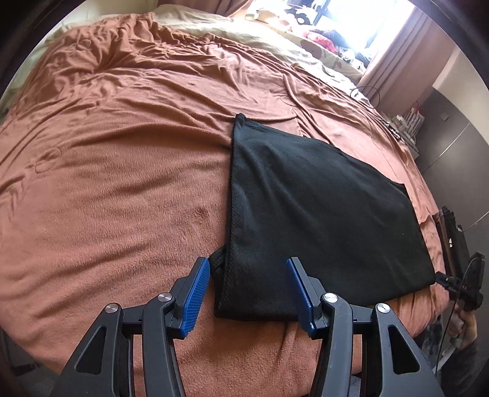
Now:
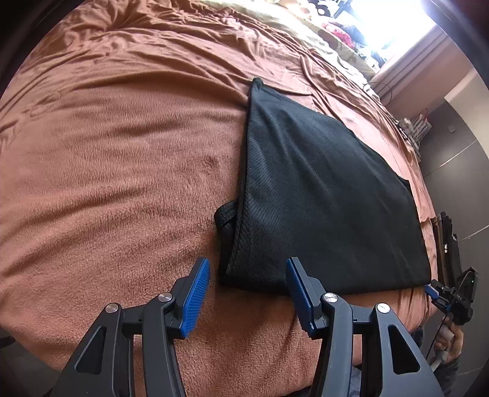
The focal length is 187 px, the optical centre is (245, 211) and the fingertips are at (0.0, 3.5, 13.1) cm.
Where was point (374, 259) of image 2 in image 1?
[366, 276]
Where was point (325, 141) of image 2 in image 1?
[310, 169]
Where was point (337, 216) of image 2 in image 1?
[325, 244]
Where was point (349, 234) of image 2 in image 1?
[337, 259]
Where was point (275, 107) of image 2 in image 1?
[257, 144]
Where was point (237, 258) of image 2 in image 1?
[226, 297]
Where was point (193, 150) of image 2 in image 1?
[185, 203]
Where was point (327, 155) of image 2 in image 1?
[312, 183]
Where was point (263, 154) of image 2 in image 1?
[247, 197]
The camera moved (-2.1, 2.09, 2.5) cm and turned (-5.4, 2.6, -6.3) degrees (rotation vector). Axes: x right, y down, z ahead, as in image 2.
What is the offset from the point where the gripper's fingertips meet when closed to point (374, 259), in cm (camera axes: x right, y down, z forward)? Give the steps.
In image 1: (366, 276)
Lens distortion: too large to triangulate
Estimated depth ~ 18.3 cm
Right of the camera ~ 15.8 cm
Down from the camera ~ 5.8 cm
From the fingertips = (right, down, depth) - fingertips = (15.8, 5.8, 18.3) - (0.0, 3.5, 13.1) = (15.8, 2.3, 5.2) cm
Would closing now pinch that exact spot? no
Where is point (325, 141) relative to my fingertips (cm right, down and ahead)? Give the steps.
In image 1: (310, 169)
Lens distortion: too large to triangulate
Estimated depth ~ 23.4 cm
Right of the camera ~ 11.4 cm
Down from the camera ~ -9.9 cm
From the fingertips = (right, down, depth) - fingertips = (11.4, -9.9, 23.4) - (0.0, 3.5, 13.1) = (11.4, -13.4, 10.3) cm
Would closing now pinch that exact spot? no
